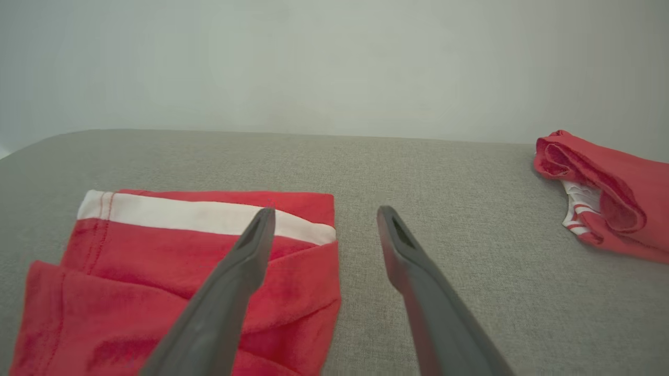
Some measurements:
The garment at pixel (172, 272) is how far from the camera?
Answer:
Roughly 14.4 centimeters from the viewpoint.
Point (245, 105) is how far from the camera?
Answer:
Roughly 55.1 centimeters from the viewpoint.
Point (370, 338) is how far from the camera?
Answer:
Roughly 15.7 centimeters from the viewpoint.
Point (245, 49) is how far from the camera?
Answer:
Roughly 48.3 centimeters from the viewpoint.
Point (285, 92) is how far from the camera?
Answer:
Roughly 52.1 centimeters from the viewpoint.
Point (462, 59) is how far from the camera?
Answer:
Roughly 43.8 centimeters from the viewpoint.
